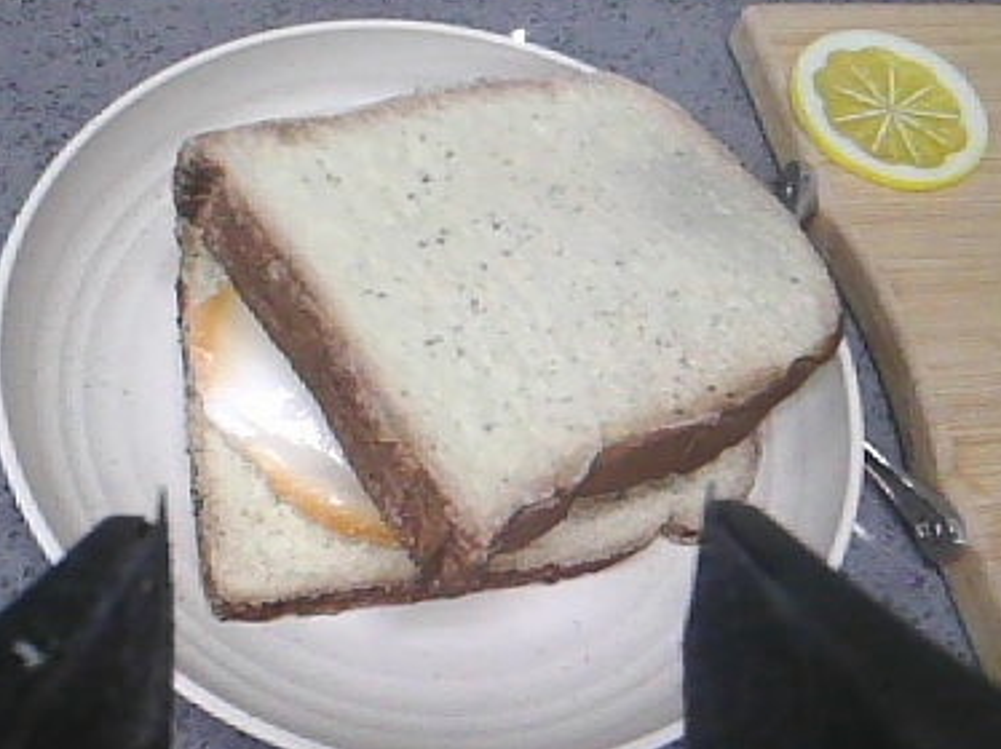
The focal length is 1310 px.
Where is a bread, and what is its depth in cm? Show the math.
Position in the image: (539, 298)
Edge pixels: (401, 96), (658, 478)
Apparent size = √((658 - 401)² + (478 - 96)²) = 460 px
Physical size ≈ 10.5 cm
Depth = focal length × physical size / apparent size = 1310 × 10.5 / 460 = 29.9 cm
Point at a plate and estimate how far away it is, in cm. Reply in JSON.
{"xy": [544, 680], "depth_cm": 28.1}
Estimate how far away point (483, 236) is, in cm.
28.5
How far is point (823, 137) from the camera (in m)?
0.369
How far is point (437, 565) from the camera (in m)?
0.248
